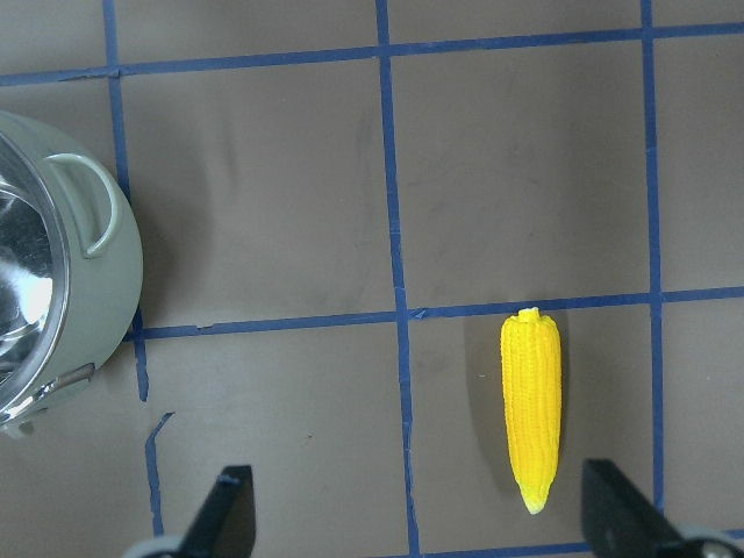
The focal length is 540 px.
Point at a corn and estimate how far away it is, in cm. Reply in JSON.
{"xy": [530, 342], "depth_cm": 45.7}
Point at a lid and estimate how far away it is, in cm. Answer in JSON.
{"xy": [31, 256], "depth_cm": 45.3}
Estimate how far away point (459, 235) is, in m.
0.492
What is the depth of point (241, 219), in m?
0.490
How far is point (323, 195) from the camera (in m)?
0.488
